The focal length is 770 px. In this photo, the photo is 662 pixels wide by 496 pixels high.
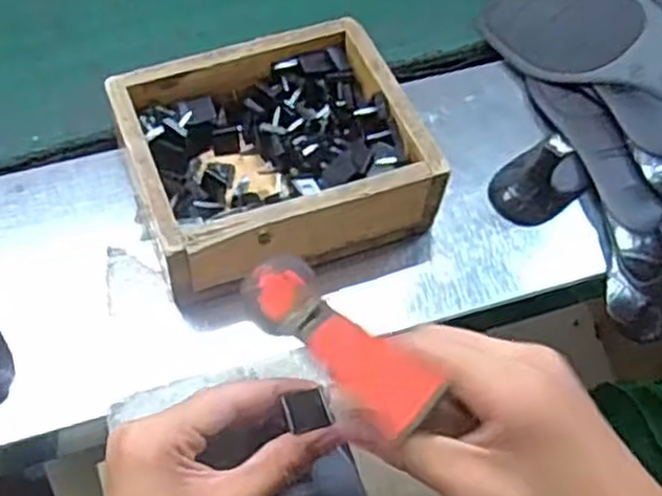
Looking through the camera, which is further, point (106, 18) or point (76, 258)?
point (106, 18)

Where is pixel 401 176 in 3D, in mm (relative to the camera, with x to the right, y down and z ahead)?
(41, -42, 469)

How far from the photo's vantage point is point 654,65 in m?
0.56

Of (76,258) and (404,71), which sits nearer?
(76,258)

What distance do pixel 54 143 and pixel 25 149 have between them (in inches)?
0.89

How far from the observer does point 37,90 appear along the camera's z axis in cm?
60.4

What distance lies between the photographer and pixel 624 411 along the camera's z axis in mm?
703

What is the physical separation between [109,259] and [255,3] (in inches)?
11.94

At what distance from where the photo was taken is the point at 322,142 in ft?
1.70

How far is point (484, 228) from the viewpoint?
533mm

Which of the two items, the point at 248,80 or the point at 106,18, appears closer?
the point at 248,80

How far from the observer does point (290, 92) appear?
1.756 ft

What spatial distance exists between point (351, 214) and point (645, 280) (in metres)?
0.19

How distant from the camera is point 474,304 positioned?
513mm

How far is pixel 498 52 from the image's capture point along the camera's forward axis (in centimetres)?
61.9

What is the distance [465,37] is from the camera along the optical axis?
2.150 feet

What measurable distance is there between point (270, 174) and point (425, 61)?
197 millimetres

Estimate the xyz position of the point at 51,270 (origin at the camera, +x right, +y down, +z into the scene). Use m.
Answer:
(-0.181, 0.014, 0.483)

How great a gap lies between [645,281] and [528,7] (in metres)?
0.23

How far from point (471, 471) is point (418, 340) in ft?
0.18

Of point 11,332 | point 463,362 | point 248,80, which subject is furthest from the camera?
point 248,80

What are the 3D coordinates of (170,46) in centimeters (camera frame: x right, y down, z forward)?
(-13.5, -16.7, 64.1)

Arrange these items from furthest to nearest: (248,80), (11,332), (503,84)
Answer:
(503,84) > (248,80) > (11,332)
